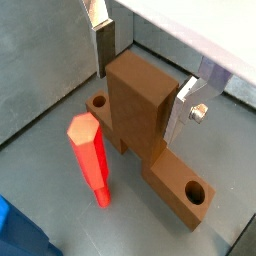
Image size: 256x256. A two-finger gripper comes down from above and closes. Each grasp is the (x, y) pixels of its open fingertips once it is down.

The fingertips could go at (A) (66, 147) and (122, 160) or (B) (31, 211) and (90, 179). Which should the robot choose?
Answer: A

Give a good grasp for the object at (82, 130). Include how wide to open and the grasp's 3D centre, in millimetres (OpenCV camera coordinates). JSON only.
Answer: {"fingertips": [[65, 171], [116, 145]], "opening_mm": 45, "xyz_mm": [-28, 19, 133]}

